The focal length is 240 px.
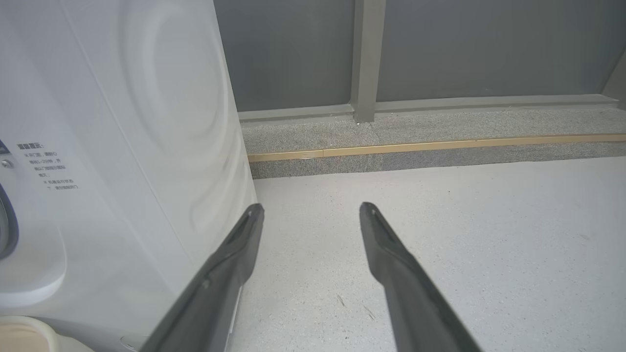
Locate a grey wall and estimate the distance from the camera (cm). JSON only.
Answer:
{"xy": [464, 49], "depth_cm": 104.9}

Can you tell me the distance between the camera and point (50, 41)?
0.539 feet

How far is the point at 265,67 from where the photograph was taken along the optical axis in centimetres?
106.2

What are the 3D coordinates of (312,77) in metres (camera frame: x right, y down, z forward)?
(0.004, -0.533, 1.100)

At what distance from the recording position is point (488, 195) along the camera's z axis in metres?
0.85

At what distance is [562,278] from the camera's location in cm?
57.7

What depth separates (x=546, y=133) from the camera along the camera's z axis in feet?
3.16

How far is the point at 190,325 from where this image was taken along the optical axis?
0.06 meters

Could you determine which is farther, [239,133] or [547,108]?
[547,108]

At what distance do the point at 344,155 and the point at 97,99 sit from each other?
802 mm

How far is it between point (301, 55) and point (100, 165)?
1.02 meters

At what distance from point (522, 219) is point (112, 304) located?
104.2 centimetres

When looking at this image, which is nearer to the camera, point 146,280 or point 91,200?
point 91,200

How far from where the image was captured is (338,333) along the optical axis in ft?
1.70

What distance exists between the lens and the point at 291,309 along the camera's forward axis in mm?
564

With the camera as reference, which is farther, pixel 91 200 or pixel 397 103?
pixel 397 103

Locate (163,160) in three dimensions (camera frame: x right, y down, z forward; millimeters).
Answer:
(-188, -44, 304)

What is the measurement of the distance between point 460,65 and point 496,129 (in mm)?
347
